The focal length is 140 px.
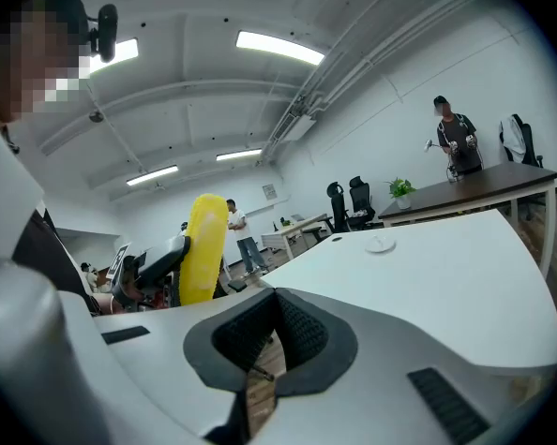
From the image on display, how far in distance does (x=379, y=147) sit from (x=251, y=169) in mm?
4189

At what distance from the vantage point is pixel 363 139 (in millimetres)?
2447

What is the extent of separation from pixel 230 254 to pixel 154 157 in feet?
11.412

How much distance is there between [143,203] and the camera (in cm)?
342.9

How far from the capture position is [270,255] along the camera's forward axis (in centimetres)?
413.7

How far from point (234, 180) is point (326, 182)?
3.106 meters

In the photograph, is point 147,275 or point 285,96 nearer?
point 147,275

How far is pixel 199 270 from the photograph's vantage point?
144 mm

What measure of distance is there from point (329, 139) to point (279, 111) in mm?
1470

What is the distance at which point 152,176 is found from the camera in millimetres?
2472

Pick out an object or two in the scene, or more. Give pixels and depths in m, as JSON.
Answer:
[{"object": "cob", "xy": [204, 248], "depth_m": 0.151}]

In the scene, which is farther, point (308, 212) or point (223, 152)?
point (308, 212)

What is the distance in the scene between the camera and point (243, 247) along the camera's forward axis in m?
2.994

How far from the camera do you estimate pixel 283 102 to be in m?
2.809

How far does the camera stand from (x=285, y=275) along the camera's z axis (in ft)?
2.085

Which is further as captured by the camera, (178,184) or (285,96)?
(178,184)

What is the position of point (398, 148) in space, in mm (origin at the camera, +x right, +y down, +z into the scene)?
(2190, -1335, 1956)

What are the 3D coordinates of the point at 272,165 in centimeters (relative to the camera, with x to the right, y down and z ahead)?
(-24.2, -233.0, 549.8)
